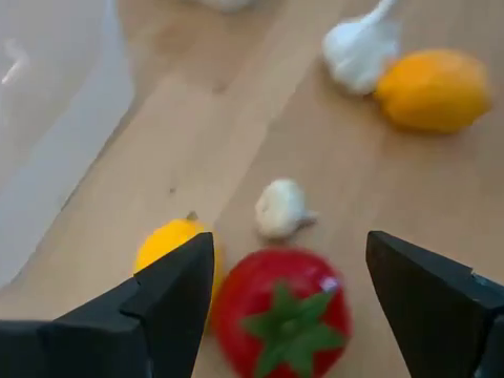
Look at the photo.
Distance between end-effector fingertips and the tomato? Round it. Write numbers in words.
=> five centimetres
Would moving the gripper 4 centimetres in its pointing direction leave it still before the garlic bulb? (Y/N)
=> Y
